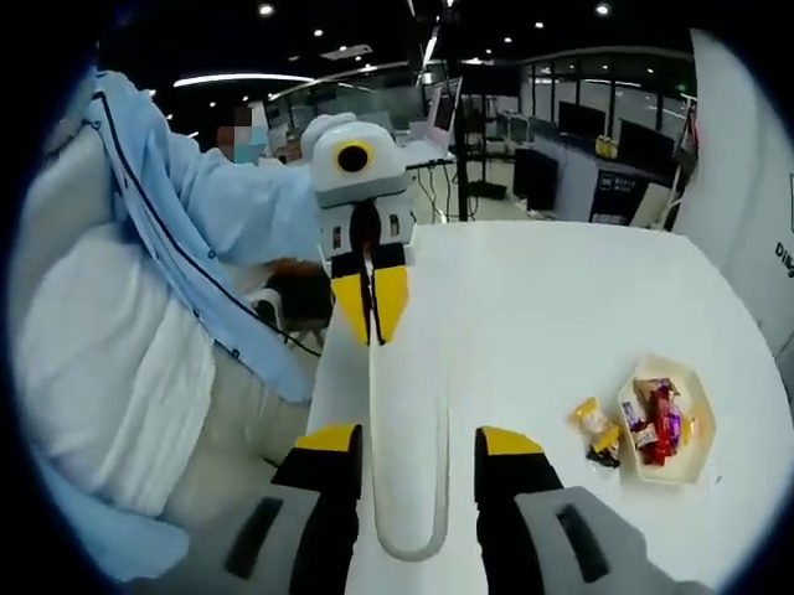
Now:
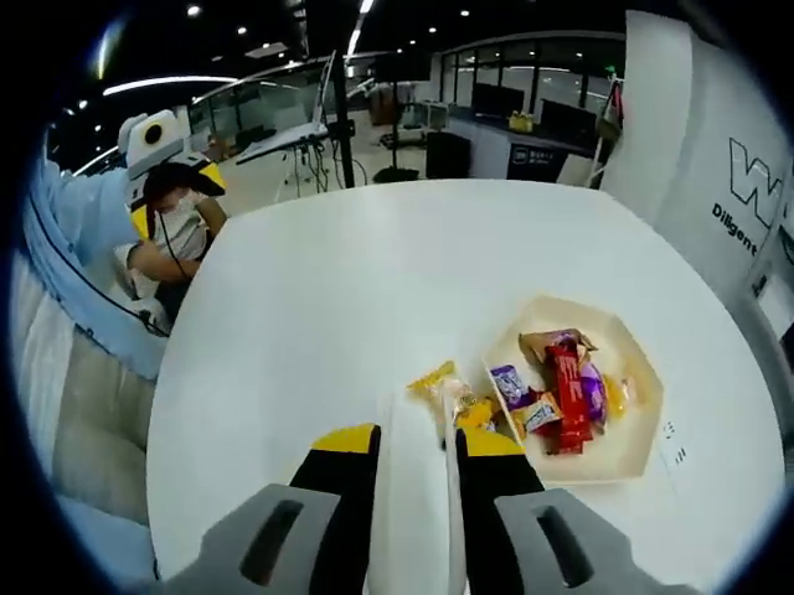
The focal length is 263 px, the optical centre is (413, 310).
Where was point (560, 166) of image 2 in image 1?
[641, 195]
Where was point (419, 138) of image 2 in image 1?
[503, 151]
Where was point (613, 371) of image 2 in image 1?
[687, 411]
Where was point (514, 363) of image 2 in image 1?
[630, 401]
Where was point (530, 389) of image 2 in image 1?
[639, 420]
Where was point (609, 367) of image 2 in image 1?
[685, 408]
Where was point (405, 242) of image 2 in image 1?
[549, 289]
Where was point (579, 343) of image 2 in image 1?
[670, 390]
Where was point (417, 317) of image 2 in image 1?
[569, 360]
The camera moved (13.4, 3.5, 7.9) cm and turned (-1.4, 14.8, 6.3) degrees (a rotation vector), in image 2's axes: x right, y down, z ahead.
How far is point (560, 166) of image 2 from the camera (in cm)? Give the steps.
Match in image 1: (641, 195)
Lens distortion: too large to triangulate
Depth ≈ 175.7 cm
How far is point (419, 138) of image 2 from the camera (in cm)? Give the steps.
Match in image 1: (503, 151)
Lens distortion: too large to triangulate
Depth ≈ 368.0 cm
